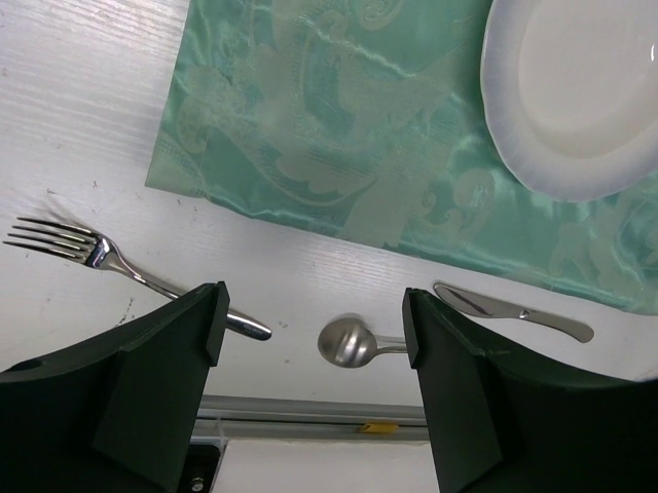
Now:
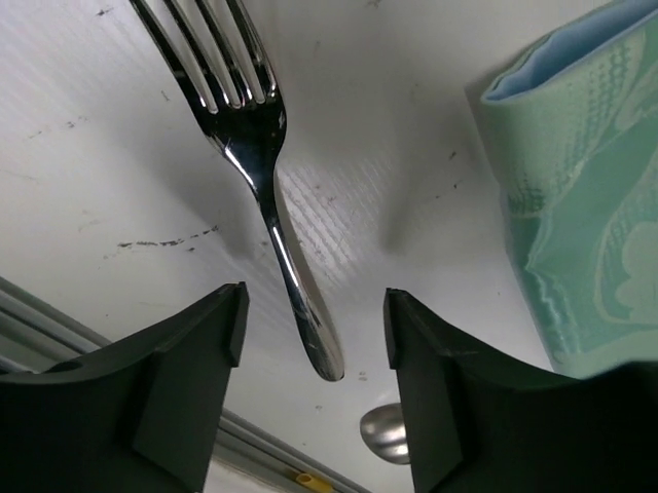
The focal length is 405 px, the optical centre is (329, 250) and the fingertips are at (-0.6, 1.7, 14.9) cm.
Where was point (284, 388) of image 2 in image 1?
[253, 361]
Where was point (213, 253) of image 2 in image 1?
[144, 308]
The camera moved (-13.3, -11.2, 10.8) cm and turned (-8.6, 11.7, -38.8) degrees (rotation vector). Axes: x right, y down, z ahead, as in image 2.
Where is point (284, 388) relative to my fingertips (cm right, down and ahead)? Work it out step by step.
In image 1: (253, 361)
Lens distortion: small
Corrected for the turn = (253, 361) rotated by (8.6, -11.7, 38.8) degrees = (134, 205)
Parallax in y = 205 - 388 = -183 px
Pixels from centre = 205 - 250 = -45 px
Depth = (focal length * move down - pixels from centre * move ahead) / parallax = (405 * (-11.2) - (-45) * 10.8) / (-183) = (-4536 - (-486)) / (-183) = -4050 / (-183) = 22.1 cm
Right of the camera = (x - centre x) * depth / focal length = (284 - 329) * 22.1 / 405 = -2.5 cm
Down from the camera = (y - centre y) * depth / focal length = (388 - 250) * 22.1 / 405 = 7.5 cm
Offset = (right, down, depth) - fingertips = (-2.5, 7.5, 22.1) - (-0.6, 1.7, 14.9) = (-1.9, 5.8, 7.2) cm
Would the fingertips close on that exact spot? no
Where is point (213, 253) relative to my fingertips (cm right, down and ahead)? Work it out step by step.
In image 1: (144, 308)
Lens distortion: small
Corrected for the turn = (144, 308) rotated by (8.6, -11.7, 38.8) degrees = (61, 78)
Parallax in y = 78 - 253 = -175 px
Pixels from centre = 78 - 250 = -172 px
Depth = (focal length * move down - pixels from centre * move ahead) / parallax = (405 * (-11.2) - (-172) * 10.8) / (-175) = (-4536 - (-1857.6)) / (-175) = -2678.4 / (-175) = 15.3 cm
Right of the camera = (x - centre x) * depth / focal length = (213 - 329) * 15.3 / 405 = -4.4 cm
Down from the camera = (y - centre y) * depth / focal length = (253 - 250) * 15.3 / 405 = 0.1 cm
Offset = (right, down, depth) - fingertips = (-4.4, 0.1, 15.3) - (-0.6, 1.7, 14.9) = (-3.8, -1.6, 0.4) cm
Would the fingertips close on that exact spot? maybe
